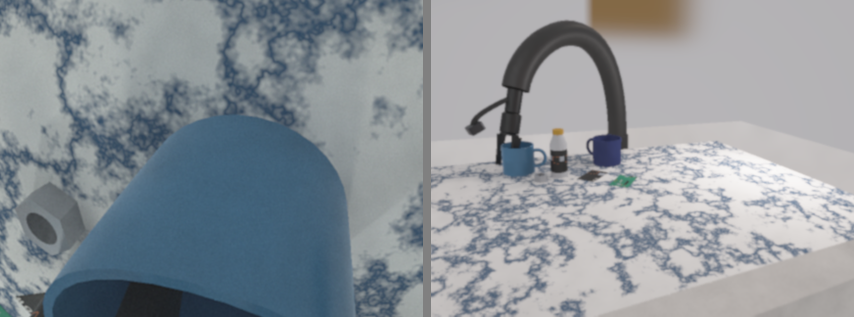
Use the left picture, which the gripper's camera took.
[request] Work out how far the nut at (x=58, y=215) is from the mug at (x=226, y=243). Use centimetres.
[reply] 12.2 cm
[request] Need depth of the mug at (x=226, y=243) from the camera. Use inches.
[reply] 2.9 in
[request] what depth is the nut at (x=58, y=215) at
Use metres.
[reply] 0.168 m
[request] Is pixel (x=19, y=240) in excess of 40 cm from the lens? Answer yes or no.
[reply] no
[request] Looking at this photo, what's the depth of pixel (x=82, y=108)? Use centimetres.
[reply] 15.2 cm
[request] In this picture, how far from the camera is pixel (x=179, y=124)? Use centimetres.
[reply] 14.2 cm
